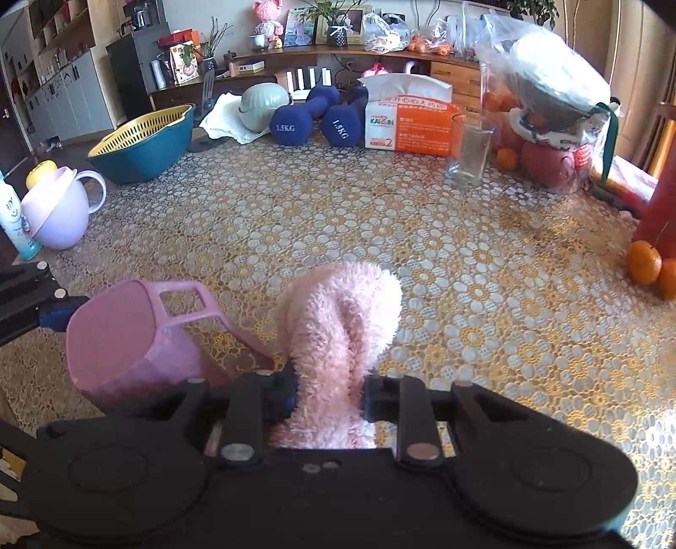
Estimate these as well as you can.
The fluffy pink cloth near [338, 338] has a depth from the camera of 11.8 cm.
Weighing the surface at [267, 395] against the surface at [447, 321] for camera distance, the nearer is the surface at [267, 395].
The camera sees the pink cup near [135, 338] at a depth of 10.6 cm.
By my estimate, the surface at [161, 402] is 7.4 cm from the camera.
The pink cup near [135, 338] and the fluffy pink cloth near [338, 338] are 8.1 cm apart.
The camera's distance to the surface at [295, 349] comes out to 12.0 cm.
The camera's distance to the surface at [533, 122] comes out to 31.1 cm.
